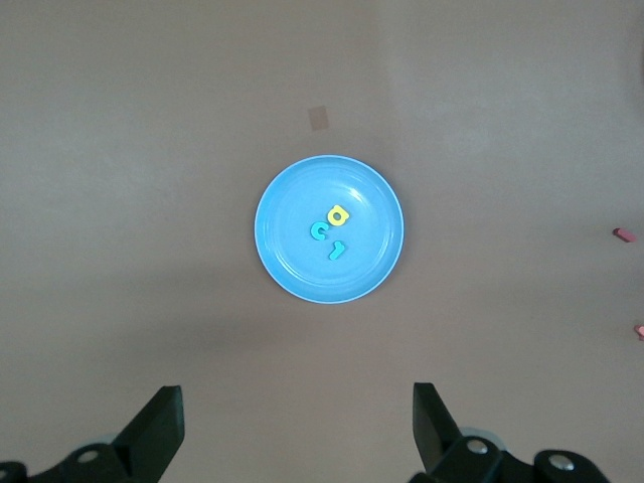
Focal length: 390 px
Q1. Could you work out how far sideways the hand has to go to line up with the blue plate at (293, 217)?
A1. Left by 34 mm.

Q2. In the wrist-mounted camera's frame, is an up or a down shift needed to point at the blue plate at (293, 217)?
A2. Up.

Q3. Advance the TCP 800 mm along its approach direction: would it remain short of the blue plate at (293, 217)? Yes or no?
A3. No.

